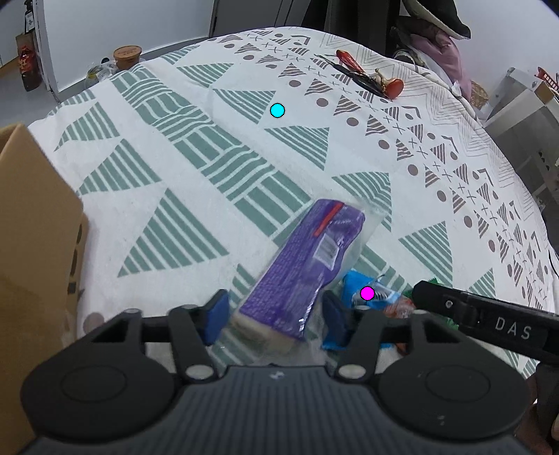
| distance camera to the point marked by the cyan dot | 26.5 centimetres |
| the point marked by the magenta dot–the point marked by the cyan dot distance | 21.3 centimetres |
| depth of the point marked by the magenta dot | 15.4 centimetres |
